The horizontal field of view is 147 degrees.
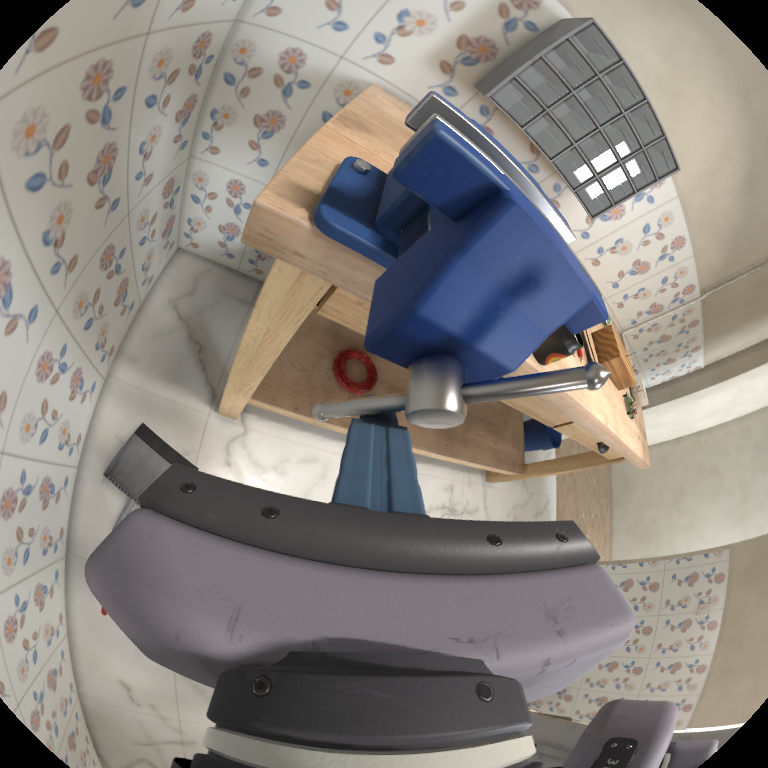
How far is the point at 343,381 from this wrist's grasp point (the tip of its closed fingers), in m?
0.72

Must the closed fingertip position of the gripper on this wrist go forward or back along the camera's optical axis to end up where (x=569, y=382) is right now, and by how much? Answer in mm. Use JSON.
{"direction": "back", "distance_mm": 99}

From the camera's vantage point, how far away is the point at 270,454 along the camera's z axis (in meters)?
0.95

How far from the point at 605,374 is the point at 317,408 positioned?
15.4 centimetres

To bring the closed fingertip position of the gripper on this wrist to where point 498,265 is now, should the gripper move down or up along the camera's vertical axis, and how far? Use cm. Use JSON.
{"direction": "up", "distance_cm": 6.7}

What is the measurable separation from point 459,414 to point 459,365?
0.02m

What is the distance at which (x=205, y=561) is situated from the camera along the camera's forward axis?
0.146 ft

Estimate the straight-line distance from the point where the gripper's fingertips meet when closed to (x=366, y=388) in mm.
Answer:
740

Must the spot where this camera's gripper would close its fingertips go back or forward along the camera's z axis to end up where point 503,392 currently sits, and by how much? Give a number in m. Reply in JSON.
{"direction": "back", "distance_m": 0.084}

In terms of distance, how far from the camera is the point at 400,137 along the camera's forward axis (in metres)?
0.35

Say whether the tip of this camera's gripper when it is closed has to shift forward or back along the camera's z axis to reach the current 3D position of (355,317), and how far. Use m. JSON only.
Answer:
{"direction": "forward", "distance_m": 0.175}

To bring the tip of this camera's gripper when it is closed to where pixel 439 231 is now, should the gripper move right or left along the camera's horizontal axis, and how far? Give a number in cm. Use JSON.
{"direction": "right", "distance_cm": 2.9}

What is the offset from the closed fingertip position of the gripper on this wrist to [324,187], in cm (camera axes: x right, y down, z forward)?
(-4.6, -18.9, 0.9)

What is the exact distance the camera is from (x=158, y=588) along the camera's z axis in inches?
1.34

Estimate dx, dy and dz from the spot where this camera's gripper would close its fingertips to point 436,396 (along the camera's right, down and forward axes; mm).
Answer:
(28, -14, -79)

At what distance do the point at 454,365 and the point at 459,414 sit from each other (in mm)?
23

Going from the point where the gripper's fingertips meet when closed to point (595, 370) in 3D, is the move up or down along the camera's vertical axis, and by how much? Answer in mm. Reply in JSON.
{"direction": "up", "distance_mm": 25}

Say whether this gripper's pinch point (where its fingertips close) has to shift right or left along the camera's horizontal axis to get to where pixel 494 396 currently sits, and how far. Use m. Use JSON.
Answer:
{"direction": "right", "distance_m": 0.054}

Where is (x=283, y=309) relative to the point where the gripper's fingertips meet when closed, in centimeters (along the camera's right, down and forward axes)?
(-12.4, -11.6, 15.4)

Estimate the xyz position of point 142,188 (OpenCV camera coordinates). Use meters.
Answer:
(-0.594, -0.481, 0.449)
